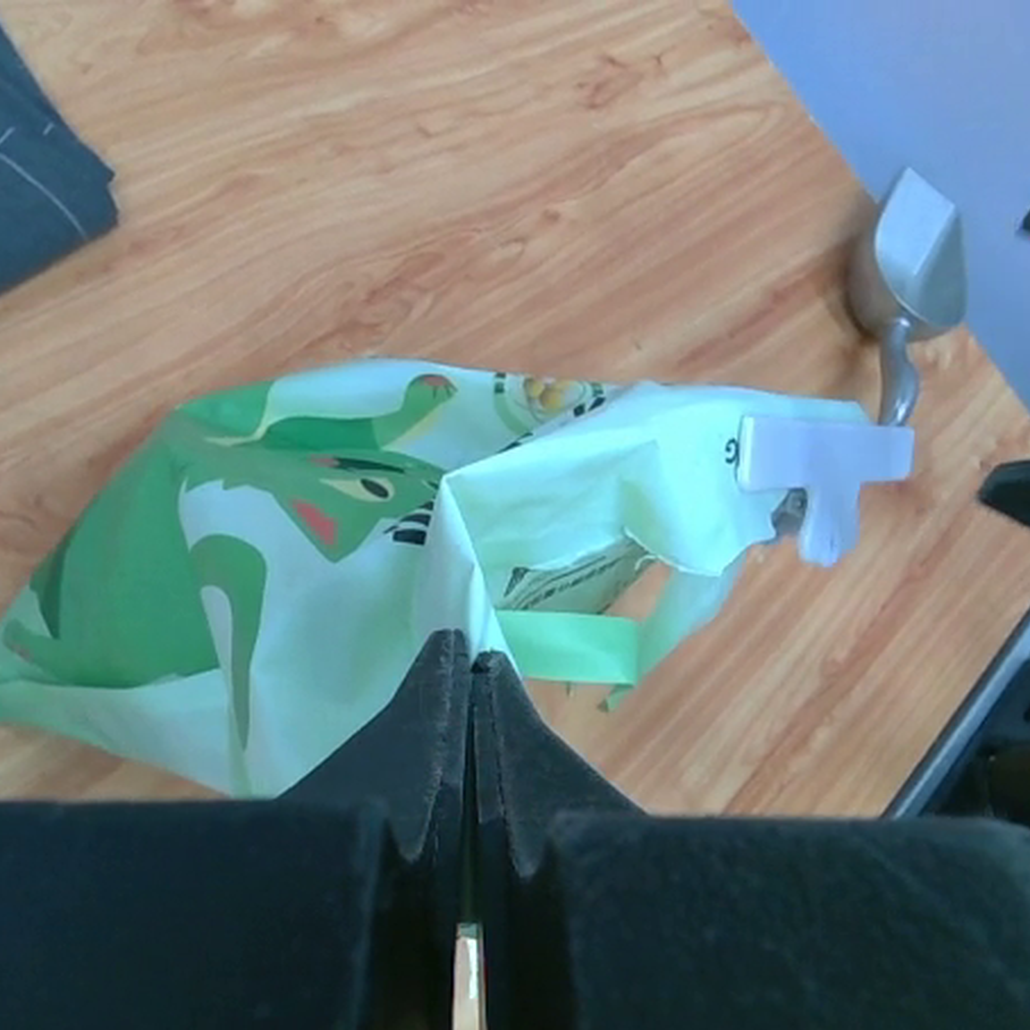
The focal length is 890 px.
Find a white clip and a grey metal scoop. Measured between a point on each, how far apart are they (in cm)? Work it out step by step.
White clip: pixel (826, 459), depth ≈ 26.4 cm
Grey metal scoop: pixel (906, 271), depth ≈ 57.6 cm
Offset in the image plane ≈ 23.7 cm
Depth offset = 57.6 - 26.4 = 31.2 cm
Straight-line distance = √(offset in the image plane² + depth offset²) = √(23.7² + 31.2²) = 39.2 cm
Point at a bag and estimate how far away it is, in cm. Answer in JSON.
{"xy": [509, 538], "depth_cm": 18.3}
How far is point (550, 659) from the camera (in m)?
0.214
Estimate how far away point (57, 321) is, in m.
0.370
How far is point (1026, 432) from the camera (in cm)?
62.0
